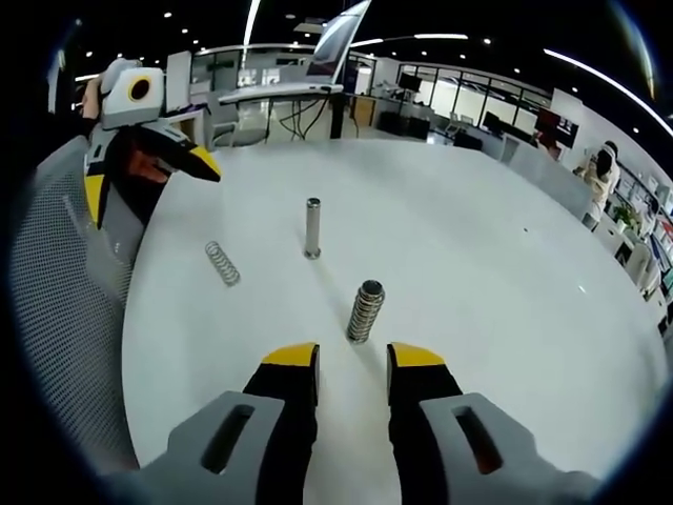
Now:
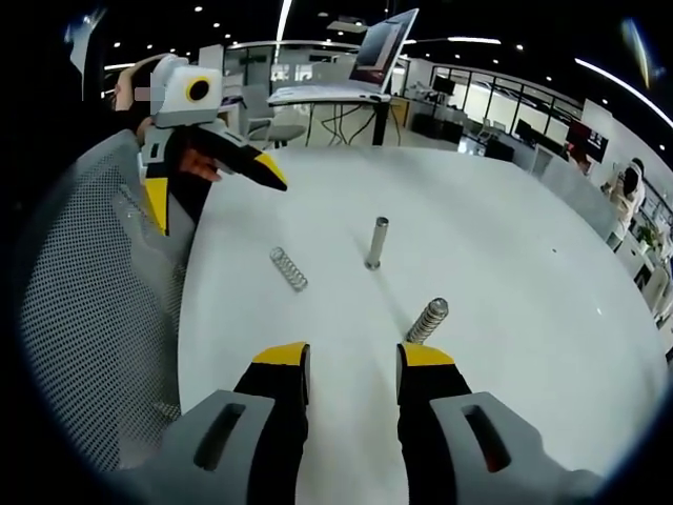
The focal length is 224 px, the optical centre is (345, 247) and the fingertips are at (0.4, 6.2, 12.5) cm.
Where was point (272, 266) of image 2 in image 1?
[208, 261]
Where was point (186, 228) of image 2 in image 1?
[135, 230]
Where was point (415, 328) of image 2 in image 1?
[353, 320]
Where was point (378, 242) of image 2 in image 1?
[313, 226]
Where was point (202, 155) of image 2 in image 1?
[147, 155]
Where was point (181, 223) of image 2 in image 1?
[129, 225]
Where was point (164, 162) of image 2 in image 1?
[104, 161]
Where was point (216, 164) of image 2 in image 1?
[159, 163]
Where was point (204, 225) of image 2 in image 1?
[153, 227]
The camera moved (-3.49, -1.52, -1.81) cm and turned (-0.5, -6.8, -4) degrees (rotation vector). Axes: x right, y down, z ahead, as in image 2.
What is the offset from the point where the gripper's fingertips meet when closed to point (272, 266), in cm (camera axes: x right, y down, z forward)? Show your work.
Match in image 1: (208, 261)
Lens distortion: too large to triangulate
Depth ≈ 21.9 cm
Right of the camera ≈ -7.5 cm
Down from the camera ≈ 2.0 cm
Offset = (right, down, depth) − fingertips = (-7.5, 2.0, 21.9) − (0.4, 6.2, 12.5) = (-7.9, -4.2, 9.4) cm
Between the fingers? no
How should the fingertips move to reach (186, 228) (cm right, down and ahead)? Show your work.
Match in image 1: (135, 230)
Lens distortion: too large to triangulate
Depth ≈ 24.0 cm
Right of the camera ≈ -21.0 cm
Down from the camera ≈ -2.4 cm
Offset = (right, down, depth) − fingertips = (-21.0, -2.4, 24.0) − (0.4, 6.2, 12.5) = (-21.4, -8.6, 11.5) cm
Between the fingers? no
